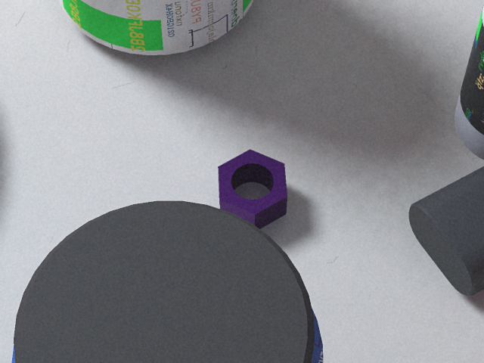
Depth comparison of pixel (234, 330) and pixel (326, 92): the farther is pixel (326, 92).
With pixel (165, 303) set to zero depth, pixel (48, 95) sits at seventeen centimetres.
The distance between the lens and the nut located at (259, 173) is forty-six centimetres.
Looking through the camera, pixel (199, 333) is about thirty-one centimetres away.
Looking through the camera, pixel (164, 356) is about thirty-one centimetres away.
